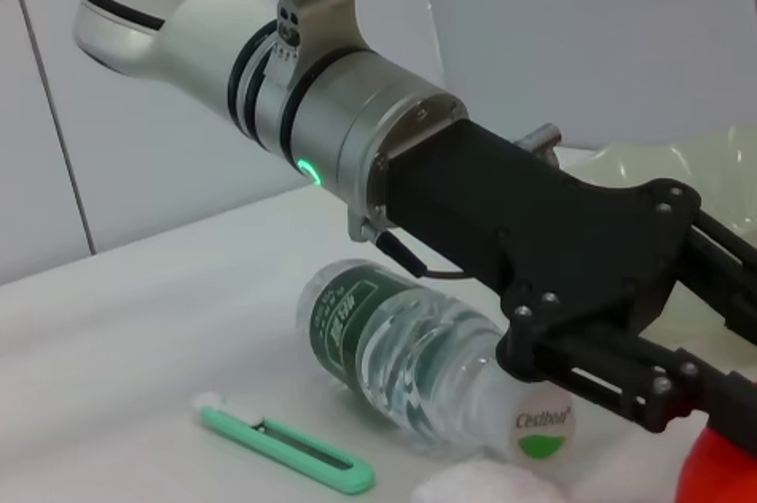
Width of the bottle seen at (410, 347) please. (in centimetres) Best guess: 5.7 centimetres.
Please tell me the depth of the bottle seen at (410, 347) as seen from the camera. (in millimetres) Looks like 407 millimetres.
